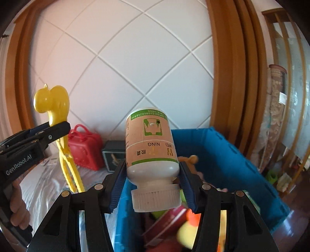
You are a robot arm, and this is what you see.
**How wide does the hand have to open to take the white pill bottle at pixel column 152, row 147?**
About 4.4 centimetres across.

